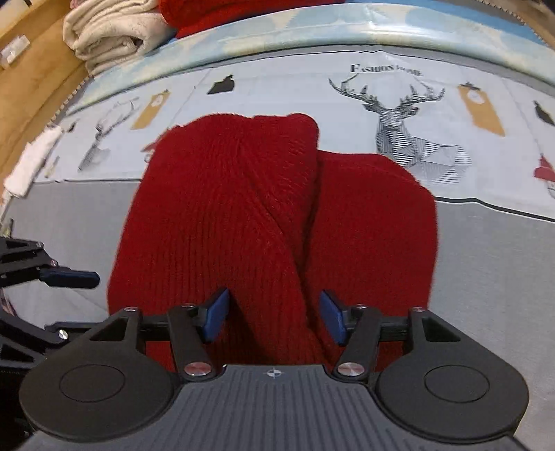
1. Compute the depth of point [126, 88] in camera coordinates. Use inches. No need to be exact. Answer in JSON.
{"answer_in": 23}
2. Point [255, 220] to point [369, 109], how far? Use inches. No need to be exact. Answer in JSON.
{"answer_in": 10}
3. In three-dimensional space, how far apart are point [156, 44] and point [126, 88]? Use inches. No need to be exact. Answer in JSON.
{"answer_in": 10}
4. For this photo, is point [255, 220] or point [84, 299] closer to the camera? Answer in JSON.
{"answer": "point [255, 220]"}
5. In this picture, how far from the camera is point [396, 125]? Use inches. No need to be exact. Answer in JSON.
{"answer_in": 11}
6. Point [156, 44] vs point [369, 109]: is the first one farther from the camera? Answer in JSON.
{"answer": true}
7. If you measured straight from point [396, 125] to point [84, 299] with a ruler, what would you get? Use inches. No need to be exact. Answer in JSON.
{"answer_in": 19}
